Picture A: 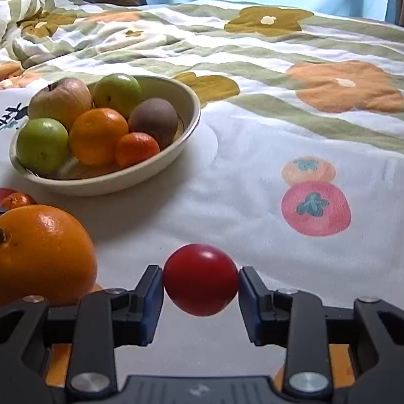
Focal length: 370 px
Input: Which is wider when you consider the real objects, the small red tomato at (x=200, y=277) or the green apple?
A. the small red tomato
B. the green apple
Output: B.
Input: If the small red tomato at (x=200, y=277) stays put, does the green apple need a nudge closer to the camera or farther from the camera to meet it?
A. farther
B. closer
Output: B.
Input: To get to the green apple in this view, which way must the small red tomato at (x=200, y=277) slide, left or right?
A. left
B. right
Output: A.
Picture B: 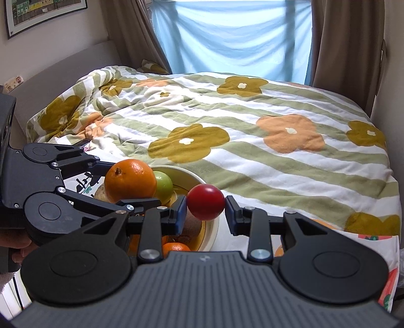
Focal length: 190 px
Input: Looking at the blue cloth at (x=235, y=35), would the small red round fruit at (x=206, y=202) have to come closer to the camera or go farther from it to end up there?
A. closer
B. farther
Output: B.
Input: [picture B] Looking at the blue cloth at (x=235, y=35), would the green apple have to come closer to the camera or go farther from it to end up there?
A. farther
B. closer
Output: A.
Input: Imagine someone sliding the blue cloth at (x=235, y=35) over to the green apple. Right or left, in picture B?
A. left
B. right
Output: A.
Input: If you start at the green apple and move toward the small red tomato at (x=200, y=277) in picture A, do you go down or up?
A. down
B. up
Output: A.
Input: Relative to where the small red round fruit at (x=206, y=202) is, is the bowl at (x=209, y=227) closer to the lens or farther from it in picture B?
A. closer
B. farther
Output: B.
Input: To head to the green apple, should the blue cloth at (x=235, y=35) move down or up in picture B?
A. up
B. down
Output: B.
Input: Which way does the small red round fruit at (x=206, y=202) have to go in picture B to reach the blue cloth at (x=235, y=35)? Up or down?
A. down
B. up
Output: B.
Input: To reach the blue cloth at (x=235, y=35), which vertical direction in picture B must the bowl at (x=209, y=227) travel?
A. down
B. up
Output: B.
